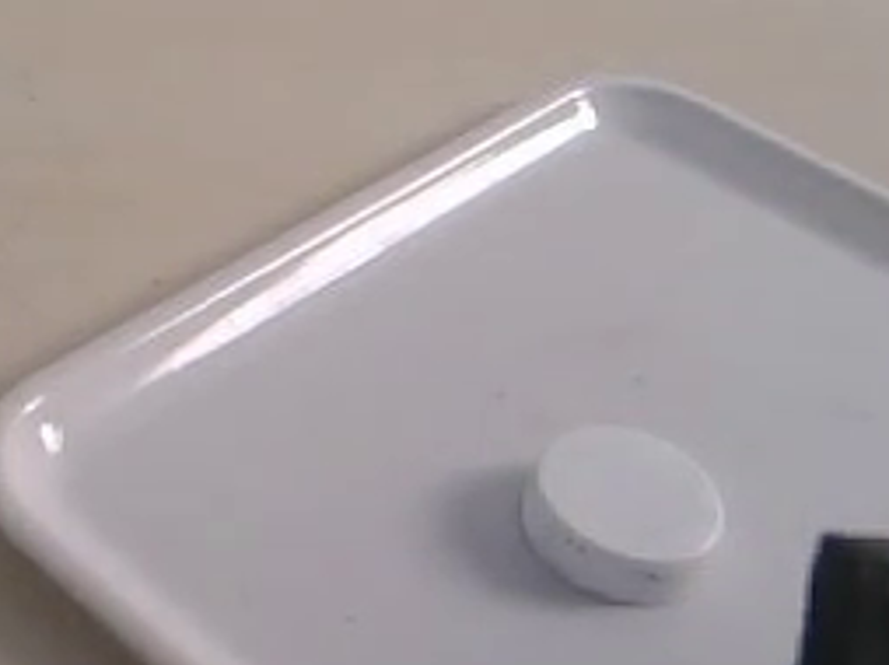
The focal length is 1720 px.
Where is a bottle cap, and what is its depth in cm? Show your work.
Pixel: (624, 512)
Endpoints: (541, 461), (699, 566)
Size in the image = sqrt((699 - 541)^2 + (566 - 461)^2) = 190 px
True size: about 3.8 cm
Depth = focal length * true size / size in the image = 1720 * 3.8 / 190 = 34.4 cm
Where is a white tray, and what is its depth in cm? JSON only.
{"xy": [838, 323], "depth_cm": 43.9}
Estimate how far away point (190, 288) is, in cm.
41.4
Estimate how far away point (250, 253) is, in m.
0.431
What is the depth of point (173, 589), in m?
0.347
